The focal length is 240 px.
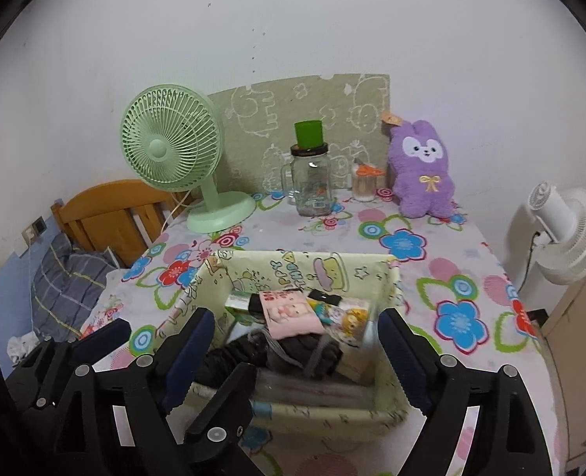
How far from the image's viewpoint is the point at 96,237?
829mm

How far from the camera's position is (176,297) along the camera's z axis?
1.126ft

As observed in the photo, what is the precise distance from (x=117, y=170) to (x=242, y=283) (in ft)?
2.380

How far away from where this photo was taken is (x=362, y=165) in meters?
0.482

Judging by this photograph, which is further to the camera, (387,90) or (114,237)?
(114,237)

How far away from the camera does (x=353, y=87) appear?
0.447 metres

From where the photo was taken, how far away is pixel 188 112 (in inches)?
12.81

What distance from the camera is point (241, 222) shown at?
1.677 ft

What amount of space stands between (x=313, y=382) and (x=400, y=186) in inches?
15.77

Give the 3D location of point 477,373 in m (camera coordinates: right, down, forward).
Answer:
(0.067, 0.048, 0.057)

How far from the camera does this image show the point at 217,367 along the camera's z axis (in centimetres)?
17.2

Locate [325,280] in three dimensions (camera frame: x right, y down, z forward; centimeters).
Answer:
(3.2, 4.2, 23.6)

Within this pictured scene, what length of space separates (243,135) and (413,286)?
50.2cm

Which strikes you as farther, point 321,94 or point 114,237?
point 114,237

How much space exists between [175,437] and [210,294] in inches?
6.72

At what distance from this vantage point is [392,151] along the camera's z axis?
1.478 ft

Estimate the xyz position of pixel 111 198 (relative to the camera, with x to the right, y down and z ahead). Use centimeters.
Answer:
(-65.9, -15.1, 68.3)

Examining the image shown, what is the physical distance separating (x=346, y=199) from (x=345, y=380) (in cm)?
41.7

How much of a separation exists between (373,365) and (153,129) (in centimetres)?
46.4

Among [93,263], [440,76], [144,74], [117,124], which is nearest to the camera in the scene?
[440,76]

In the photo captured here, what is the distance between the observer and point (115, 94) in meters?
0.489

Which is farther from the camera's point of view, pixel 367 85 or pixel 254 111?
pixel 254 111

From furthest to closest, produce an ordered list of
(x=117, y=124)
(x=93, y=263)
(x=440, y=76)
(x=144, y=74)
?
1. (x=93, y=263)
2. (x=117, y=124)
3. (x=144, y=74)
4. (x=440, y=76)
